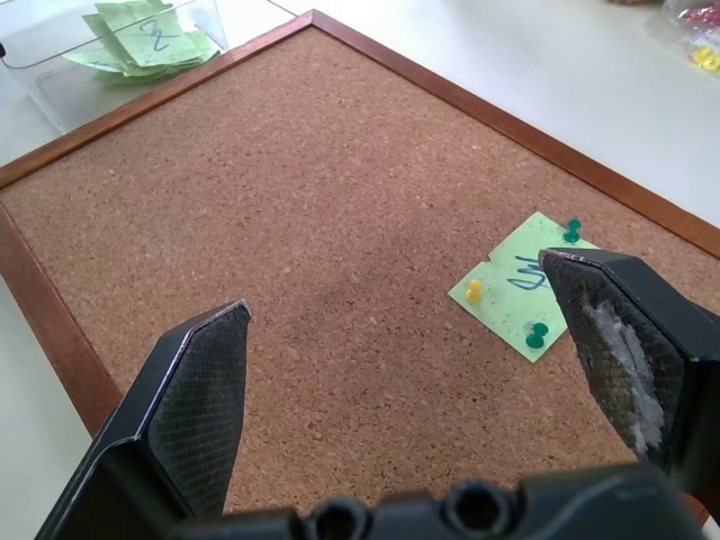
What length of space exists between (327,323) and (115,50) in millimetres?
296

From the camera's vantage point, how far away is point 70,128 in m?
0.309

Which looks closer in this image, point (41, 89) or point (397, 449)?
point (397, 449)

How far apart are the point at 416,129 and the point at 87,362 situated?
0.765 feet

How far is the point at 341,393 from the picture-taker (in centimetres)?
19.8

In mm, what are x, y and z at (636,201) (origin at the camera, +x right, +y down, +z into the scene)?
(161, -39, 252)

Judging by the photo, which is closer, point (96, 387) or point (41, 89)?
point (96, 387)

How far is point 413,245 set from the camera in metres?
0.241

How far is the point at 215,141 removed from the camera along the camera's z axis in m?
0.295

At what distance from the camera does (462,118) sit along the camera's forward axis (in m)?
0.298

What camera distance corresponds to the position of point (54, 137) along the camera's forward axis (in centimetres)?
31.3

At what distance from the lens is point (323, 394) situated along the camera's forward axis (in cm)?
19.8

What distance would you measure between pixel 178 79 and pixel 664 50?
0.381m

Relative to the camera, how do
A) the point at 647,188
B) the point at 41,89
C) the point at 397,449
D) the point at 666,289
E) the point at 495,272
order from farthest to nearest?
the point at 41,89, the point at 647,188, the point at 495,272, the point at 397,449, the point at 666,289

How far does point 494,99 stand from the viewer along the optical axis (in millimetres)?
322

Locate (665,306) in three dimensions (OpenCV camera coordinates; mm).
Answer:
(46, 5, 66)

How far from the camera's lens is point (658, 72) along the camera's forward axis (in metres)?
0.335

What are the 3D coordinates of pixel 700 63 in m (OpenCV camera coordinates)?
(0.255, -0.153, 0.325)

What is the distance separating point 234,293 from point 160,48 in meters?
0.231

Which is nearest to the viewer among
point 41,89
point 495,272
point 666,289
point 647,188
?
point 666,289

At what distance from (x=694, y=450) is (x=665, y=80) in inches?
14.43

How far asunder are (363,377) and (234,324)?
11.8 cm

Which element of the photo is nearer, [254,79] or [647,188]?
[647,188]
